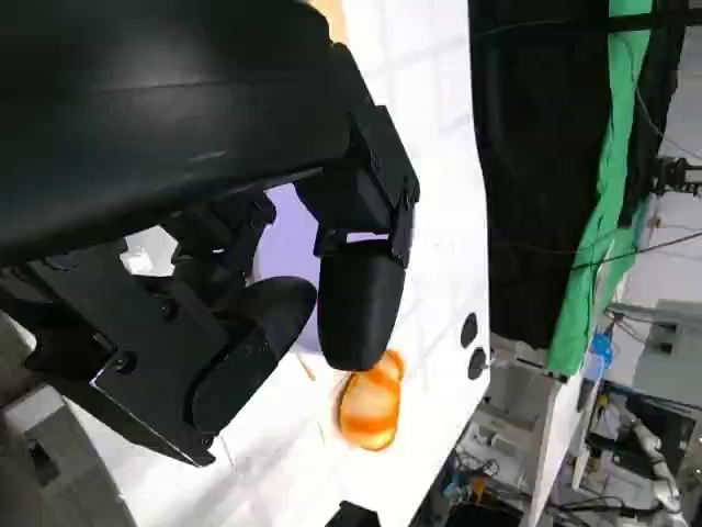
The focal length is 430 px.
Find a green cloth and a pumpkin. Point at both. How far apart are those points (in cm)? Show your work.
Green cloth: at (609, 175), depth ≈ 83.0 cm
Pumpkin: at (370, 405), depth ≈ 41.0 cm
Gap across the image ≈ 56.7 cm
Depth gap = 83.0 - 41.0 = 42.0 cm
Distance = √(gap across the image² + depth gap²) = √(56.7² + 42.0²) = 70.6 cm
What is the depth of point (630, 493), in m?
3.07
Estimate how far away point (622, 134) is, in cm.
83.5
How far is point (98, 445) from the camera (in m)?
0.24
